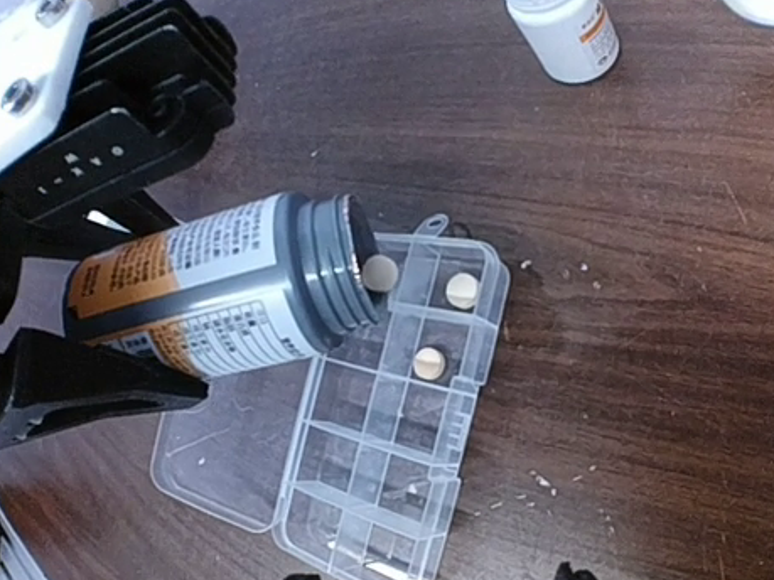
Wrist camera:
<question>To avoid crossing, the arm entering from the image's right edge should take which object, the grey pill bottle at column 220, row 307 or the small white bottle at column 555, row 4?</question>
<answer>the small white bottle</answer>
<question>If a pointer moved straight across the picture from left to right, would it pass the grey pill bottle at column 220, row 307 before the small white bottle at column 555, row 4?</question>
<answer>yes</answer>
